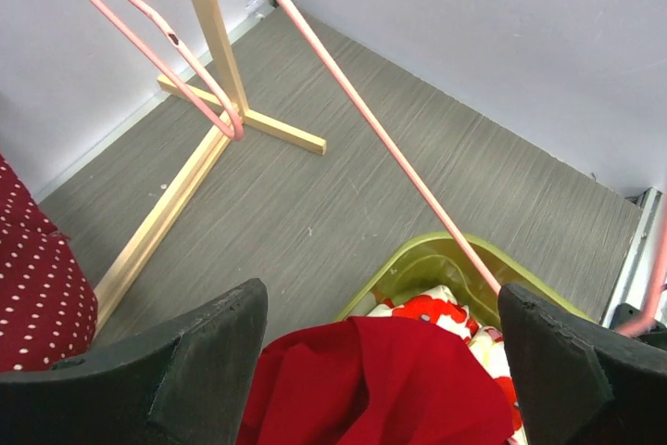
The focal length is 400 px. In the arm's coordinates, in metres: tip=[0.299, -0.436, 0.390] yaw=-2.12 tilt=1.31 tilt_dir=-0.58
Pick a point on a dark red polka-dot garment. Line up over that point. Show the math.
Dark red polka-dot garment: pixel (45, 300)
Spot straight below the gripper: (361, 335)
Error right in the image: about -0.202 m
Error up in the image: about 0.017 m
Image right, in the arm's axes = (cos(yaw), sin(yaw)) = (cos(-2.12), sin(-2.12)) = (-0.522, -0.853)
Image up, in the arm's axes = (-sin(yaw), cos(yaw)) = (0.853, -0.522)
Move = error right * image right + error up * image up = -0.202 * (-0.522, -0.853) + 0.017 * (0.853, -0.522) = (0.120, 0.163) m
Target = tip + move = (0.299, -0.436) + (0.120, 0.163) = (0.419, -0.273) m
Length of the move = sqrt(0.120^2 + 0.163^2) = 0.202 m
Lined up already (within 0.02 m)? 0.202 >= 0.02, so no
